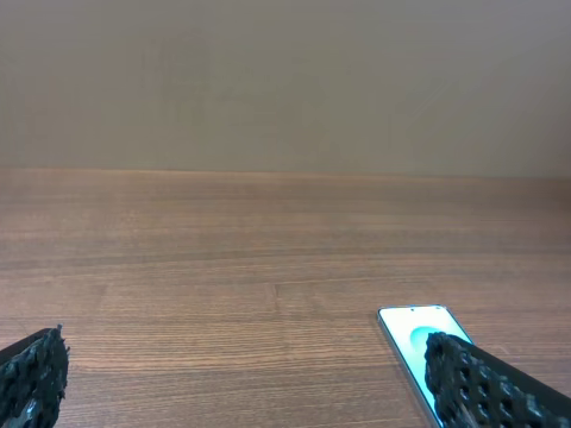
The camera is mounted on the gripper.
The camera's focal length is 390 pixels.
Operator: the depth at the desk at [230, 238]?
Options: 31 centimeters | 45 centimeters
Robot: 45 centimeters
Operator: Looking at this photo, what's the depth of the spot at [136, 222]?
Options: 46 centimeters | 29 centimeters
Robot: 46 centimeters
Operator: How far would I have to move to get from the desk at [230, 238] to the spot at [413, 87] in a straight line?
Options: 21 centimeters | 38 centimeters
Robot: 38 centimeters
